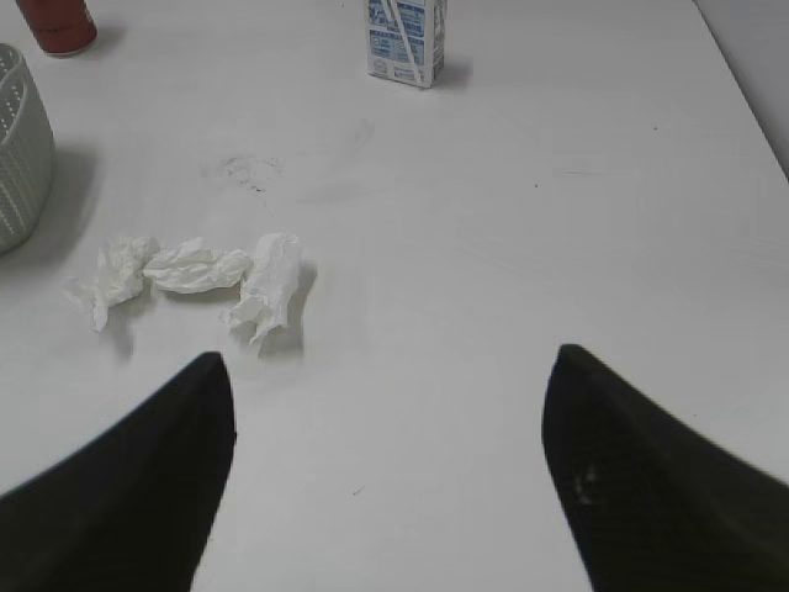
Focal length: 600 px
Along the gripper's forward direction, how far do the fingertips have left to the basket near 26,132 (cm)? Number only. 33.3
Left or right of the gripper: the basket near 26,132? left
